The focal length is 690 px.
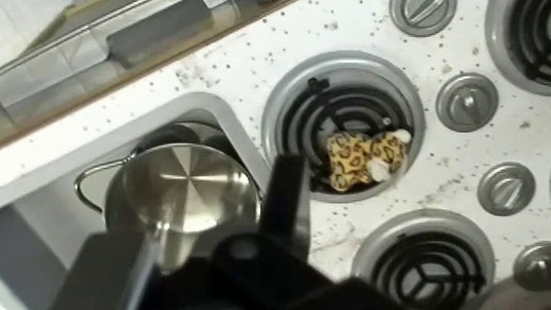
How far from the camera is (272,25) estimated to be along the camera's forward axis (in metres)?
0.538

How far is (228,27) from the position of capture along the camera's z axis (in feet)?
1.799

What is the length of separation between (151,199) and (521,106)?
0.324 metres

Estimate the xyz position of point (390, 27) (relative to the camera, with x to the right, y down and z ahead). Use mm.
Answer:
(91, -101, 538)

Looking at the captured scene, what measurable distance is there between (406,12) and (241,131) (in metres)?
0.165

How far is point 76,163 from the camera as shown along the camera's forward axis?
0.586 m

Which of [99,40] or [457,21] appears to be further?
[99,40]

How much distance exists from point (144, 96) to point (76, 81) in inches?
4.78

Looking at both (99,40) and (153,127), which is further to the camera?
(99,40)

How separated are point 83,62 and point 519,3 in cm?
39.5

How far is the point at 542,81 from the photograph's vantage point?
1.781 feet

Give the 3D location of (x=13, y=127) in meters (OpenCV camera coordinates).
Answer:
(-0.220, -0.026, 0.635)

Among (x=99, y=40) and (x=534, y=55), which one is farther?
(x=99, y=40)

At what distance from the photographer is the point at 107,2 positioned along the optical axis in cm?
87.7

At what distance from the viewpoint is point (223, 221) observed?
0.620 m

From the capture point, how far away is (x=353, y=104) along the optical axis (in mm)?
559

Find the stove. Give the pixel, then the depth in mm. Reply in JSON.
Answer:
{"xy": [366, 22], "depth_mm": 536}

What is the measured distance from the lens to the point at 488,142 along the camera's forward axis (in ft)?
1.915
